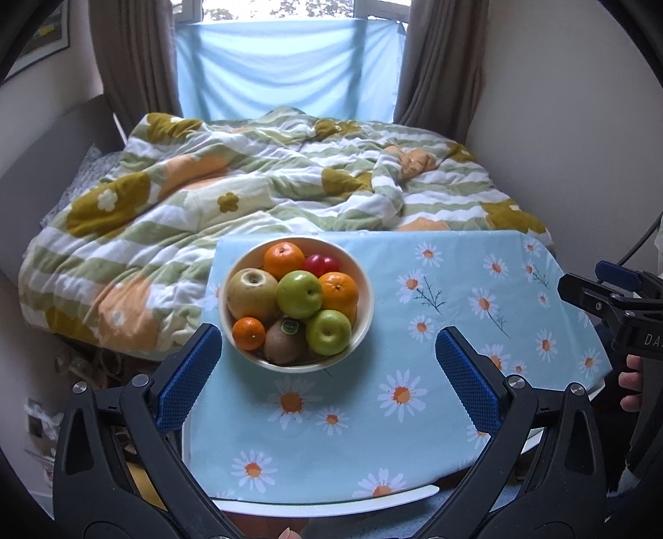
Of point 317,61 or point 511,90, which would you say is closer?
point 511,90

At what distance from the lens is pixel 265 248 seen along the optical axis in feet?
1.213

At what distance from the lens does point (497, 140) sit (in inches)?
39.88

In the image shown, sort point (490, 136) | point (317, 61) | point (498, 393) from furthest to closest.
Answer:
point (317, 61)
point (490, 136)
point (498, 393)

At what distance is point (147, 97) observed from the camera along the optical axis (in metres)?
0.921

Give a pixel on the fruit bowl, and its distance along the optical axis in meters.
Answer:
(365, 307), 0.321 meters

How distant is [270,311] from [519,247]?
521mm

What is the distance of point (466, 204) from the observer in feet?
2.598

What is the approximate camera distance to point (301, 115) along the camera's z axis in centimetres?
115.1

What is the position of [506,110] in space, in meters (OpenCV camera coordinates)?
(0.872, -0.706, 0.889)

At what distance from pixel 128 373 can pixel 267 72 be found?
157.6 centimetres

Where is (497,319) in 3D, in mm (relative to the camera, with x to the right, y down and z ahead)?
(272, 108, 341)

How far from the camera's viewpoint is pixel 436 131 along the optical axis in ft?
4.496

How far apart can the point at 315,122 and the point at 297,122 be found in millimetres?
106

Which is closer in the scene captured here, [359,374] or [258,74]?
[359,374]

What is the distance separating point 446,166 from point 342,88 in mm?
806

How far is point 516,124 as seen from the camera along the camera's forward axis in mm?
847

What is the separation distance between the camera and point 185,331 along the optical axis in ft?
1.602
